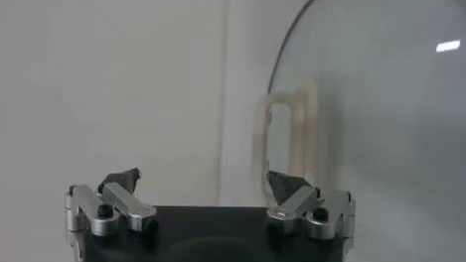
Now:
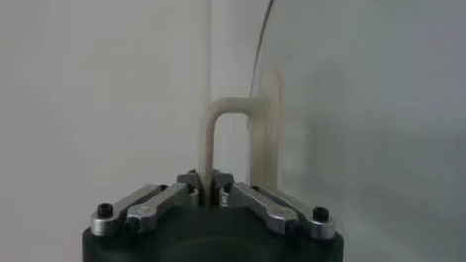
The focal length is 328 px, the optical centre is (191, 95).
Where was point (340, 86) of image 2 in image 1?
[332, 95]
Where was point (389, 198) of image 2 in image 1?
[366, 179]
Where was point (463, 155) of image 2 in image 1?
[414, 143]
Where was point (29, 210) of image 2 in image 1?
[50, 201]
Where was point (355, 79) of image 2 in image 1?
[343, 90]
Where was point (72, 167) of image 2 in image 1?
[91, 162]
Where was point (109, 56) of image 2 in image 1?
[129, 63]
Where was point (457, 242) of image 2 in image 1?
[409, 205]
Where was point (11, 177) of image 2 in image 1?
[36, 169]
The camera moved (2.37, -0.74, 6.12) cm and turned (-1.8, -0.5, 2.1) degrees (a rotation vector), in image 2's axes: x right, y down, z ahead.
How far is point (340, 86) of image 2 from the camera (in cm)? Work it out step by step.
In image 1: (332, 95)
Lens distortion: small
Without the rotation = (332, 95) rotated by (1.8, 0.5, -2.1) degrees = (335, 79)
Disparity in y = 79 − 86 = -7 px, too small to triangulate
Depth by eye ≈ 22.2 cm
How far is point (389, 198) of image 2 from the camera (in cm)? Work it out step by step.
In image 1: (366, 179)
Lens distortion: small
Without the rotation = (366, 179) rotated by (1.8, 0.5, -2.1) degrees = (371, 162)
Disparity in y = 162 − 198 = -36 px
Pixels from centre = 162 − 95 = 67 px
Depth = (focal length × move down − pixels from centre × move ahead) / disparity = (328 × (-0.74) − 67 × 6.12) / (-36) = (-242.72 − 410.04) / (-36) = -652.76 / (-36) = 18.1 cm
